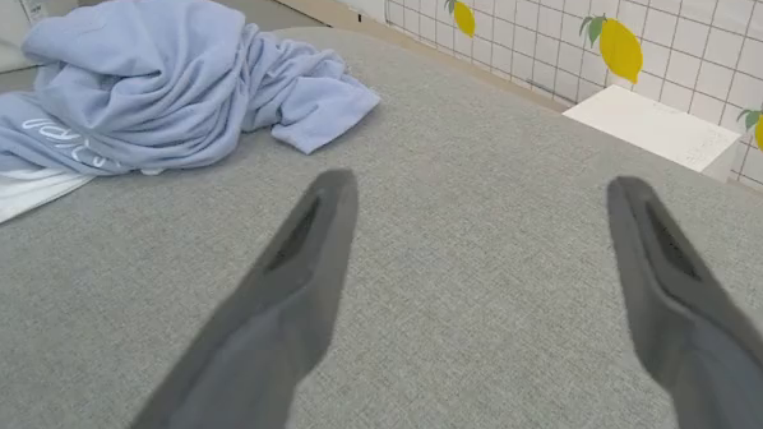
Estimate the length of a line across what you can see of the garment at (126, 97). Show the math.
Actual size ≈ 10.9 cm
Opposite edges: (106, 3), (143, 171)
Size in the image = √((143 - 106)² + (171 - 3)²) = 172 px
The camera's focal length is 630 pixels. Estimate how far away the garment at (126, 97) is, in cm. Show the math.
Distance from the camera = focal length · actual size / size in the image = 630 · 10.9 / 172 = 39.9 cm
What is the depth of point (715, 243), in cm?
36.6
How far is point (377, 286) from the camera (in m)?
0.32
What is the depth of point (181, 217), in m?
0.36
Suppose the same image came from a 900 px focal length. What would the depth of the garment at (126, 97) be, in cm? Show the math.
Distance from the camera = focal length · actual size / size in the image = 900 · 10.9 / 172 = 57.0 cm
